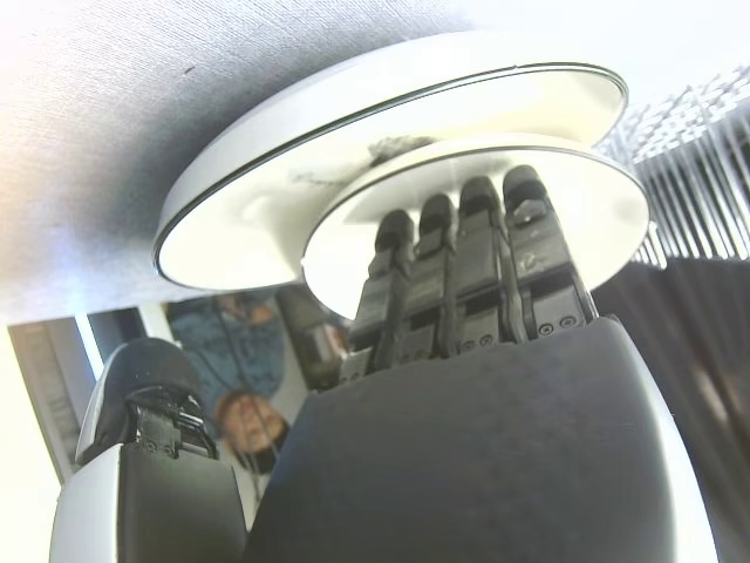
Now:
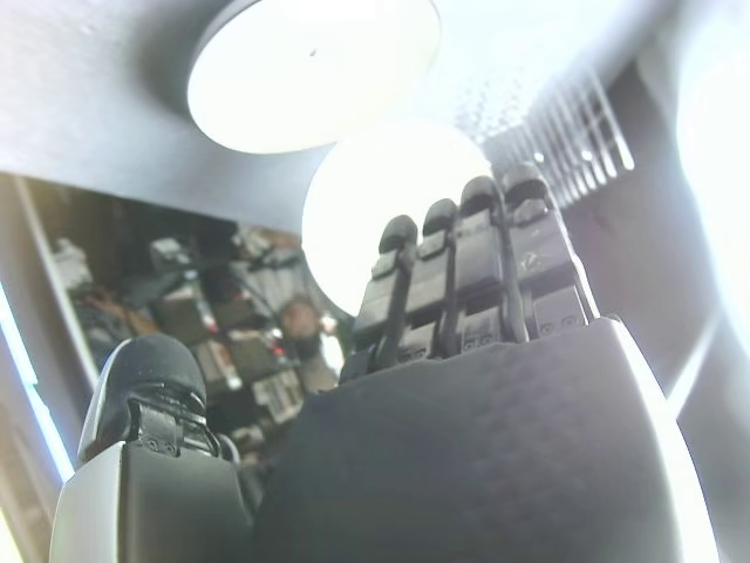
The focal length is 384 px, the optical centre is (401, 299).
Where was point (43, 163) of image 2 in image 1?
[67, 310]
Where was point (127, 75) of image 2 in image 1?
[108, 244]
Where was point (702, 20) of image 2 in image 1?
out of view
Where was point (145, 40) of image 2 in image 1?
[107, 213]
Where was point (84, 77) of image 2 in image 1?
[51, 259]
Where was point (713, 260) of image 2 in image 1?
out of view
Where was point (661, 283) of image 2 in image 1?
out of view
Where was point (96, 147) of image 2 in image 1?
[120, 288]
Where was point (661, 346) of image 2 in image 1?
out of view
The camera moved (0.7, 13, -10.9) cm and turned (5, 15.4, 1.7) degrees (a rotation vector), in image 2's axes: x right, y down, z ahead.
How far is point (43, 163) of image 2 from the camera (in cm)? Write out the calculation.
Same point in image 1: (67, 310)
Lens distortion: small
Corrected for the turn = (67, 310) rotated by (-5, -15.4, -1.7) degrees = (-181, 370)
Shift in x = -181 − 43 = -224 px
Pixels from centre = -181 − 401 = -582 px
Depth = (focal length × move right − pixels from centre × move ahead) ÷ shift = (384 × 0.7 − (-582) × (-10.9)) ÷ (-224) = (268.8 − 6343.8) ÷ (-224) = -6075 ÷ (-224) = 27.1 cm
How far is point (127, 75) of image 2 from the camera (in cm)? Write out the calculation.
Same point in image 1: (108, 244)
Lens distortion: small
Corrected for the turn = (108, 244) rotated by (-5, -15.4, -1.7) degrees = (-101, 279)
Shift in x = -101 − 127 = -228 px
Pixels from centre = -101 − 401 = -502 px
Depth = (focal length × move right − pixels from centre × move ahead) ÷ shift = (384 × 0.7 − (-502) × (-10.9)) ÷ (-228) = (268.8 − 5471.8) ÷ (-228) = -5203 ÷ (-228) = 22.8 cm
